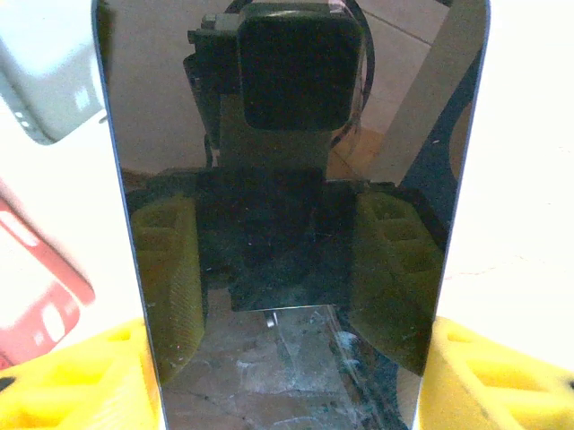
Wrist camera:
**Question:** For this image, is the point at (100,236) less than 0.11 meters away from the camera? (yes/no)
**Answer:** No

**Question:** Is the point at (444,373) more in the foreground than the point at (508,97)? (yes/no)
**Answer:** Yes

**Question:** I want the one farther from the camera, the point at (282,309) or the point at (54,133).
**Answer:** The point at (54,133)

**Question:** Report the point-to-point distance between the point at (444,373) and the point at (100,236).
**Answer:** 0.153 meters

